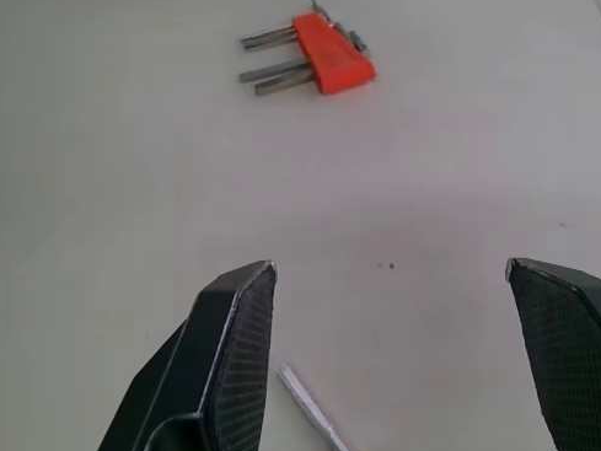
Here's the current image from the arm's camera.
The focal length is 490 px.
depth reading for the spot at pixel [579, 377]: 70 millimeters
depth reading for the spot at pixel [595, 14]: 326 millimeters
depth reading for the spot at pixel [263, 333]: 86 millimeters
